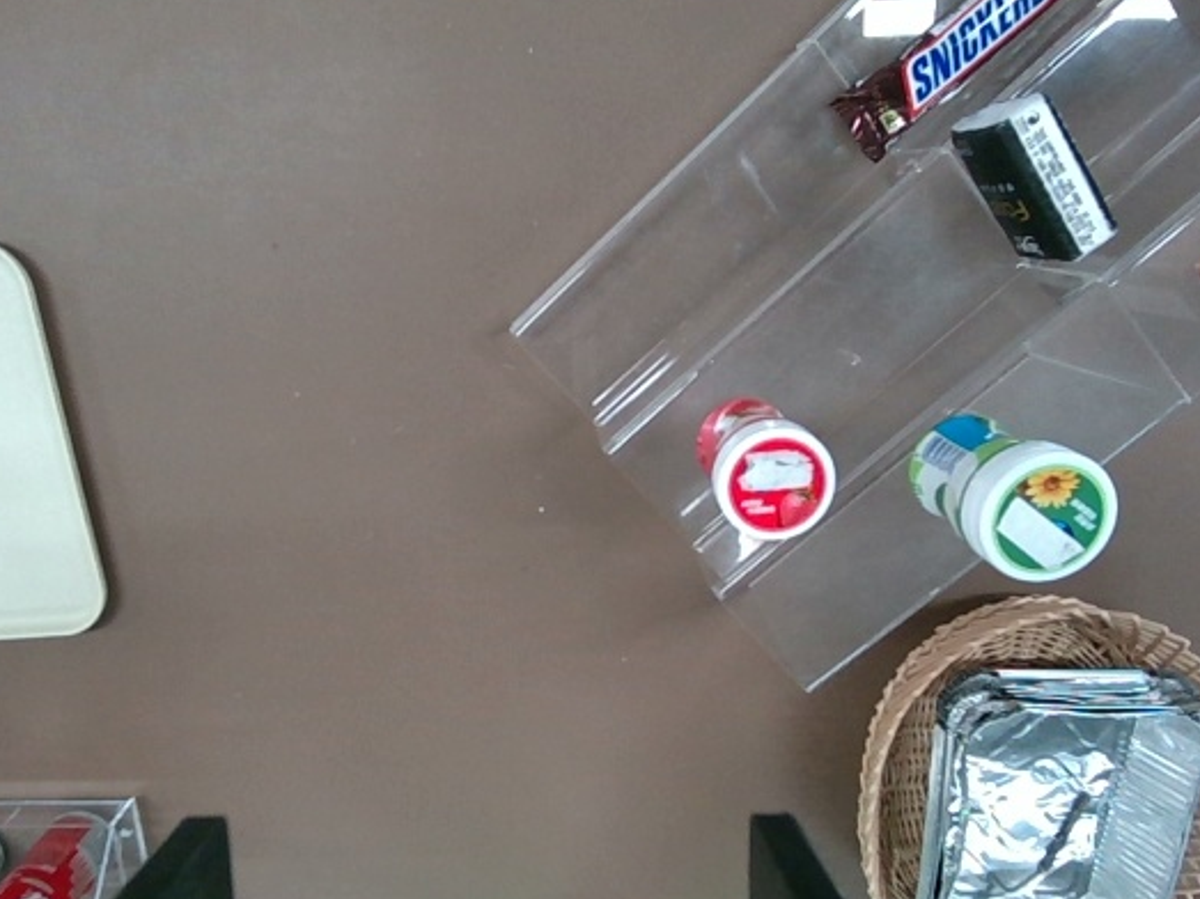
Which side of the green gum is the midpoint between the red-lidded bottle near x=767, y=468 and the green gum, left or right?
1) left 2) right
1
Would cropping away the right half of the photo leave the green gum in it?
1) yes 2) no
2
